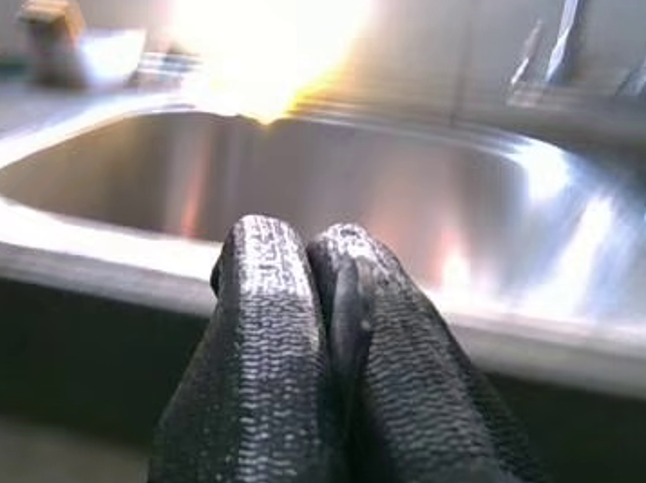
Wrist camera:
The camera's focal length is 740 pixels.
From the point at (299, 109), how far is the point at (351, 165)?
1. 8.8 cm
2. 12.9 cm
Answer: 1
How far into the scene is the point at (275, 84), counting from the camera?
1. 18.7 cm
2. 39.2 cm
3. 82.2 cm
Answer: 3
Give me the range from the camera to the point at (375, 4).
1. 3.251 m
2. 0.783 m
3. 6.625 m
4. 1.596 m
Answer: 2
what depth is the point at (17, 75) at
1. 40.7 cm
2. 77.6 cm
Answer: 2
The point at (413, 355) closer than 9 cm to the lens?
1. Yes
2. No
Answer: 1
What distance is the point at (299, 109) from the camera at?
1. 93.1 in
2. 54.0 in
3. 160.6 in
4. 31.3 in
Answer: 4
